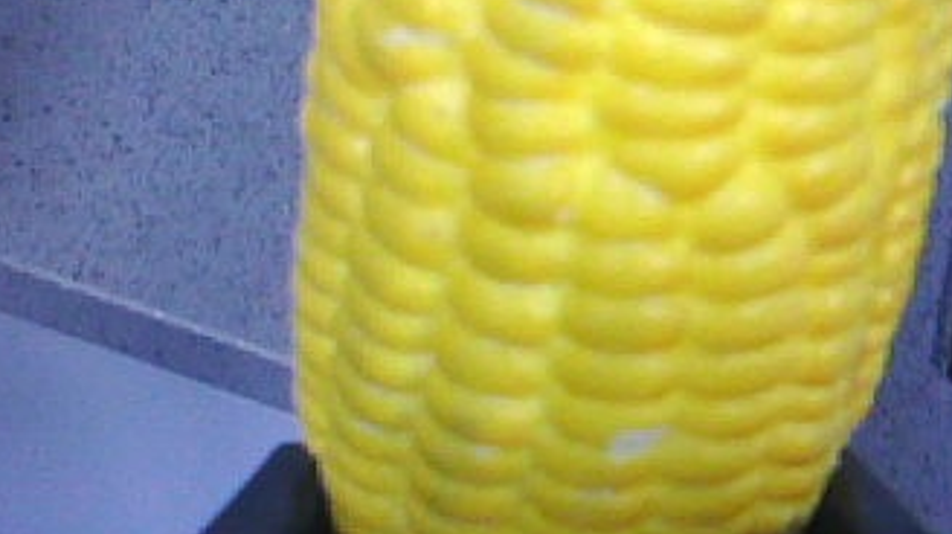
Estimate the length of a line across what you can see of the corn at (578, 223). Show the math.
Real size ≈ 4.3 cm
Endpoints: (306, 185), (912, 271)
Apparent size = √((912 − 306)² + (271 − 185)²) = 612 px
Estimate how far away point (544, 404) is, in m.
0.093
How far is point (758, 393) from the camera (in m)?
0.095
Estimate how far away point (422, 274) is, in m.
0.091
